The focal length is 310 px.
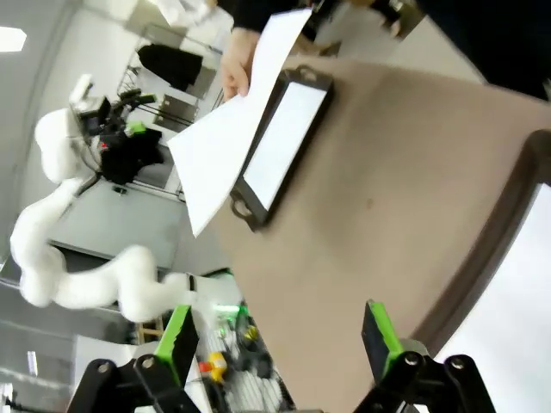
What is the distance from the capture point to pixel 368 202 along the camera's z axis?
1.571ft

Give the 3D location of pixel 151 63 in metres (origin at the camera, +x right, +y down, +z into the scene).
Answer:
(-1.624, -1.965, 3.452)

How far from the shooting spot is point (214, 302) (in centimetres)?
95.4

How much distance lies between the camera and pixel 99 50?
3306 millimetres

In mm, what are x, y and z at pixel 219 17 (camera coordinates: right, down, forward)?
(-388, -1328, 1768)

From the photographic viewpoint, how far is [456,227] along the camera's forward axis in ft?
1.11

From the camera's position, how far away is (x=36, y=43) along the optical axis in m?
2.47

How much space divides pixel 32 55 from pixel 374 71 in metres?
4.08

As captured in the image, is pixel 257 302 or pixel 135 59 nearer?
pixel 257 302

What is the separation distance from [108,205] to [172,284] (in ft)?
13.67

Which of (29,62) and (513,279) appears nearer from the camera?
(513,279)

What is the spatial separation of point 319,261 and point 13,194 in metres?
5.14

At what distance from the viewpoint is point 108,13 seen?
3.11m

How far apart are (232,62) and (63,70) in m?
4.32

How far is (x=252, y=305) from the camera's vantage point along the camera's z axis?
2.266 ft

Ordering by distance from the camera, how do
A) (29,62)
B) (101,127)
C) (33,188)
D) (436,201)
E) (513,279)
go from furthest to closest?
(33,188), (29,62), (101,127), (436,201), (513,279)

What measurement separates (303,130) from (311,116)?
3.6 centimetres

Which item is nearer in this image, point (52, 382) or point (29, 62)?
point (52, 382)

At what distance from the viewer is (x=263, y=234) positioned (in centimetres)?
72.9

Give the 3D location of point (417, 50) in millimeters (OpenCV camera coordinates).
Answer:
(852, -1004, 1570)

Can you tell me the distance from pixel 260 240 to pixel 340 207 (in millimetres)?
262

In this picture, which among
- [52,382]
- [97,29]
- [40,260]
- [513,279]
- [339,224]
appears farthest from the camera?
[97,29]

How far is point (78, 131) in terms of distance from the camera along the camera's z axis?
1.920 ft
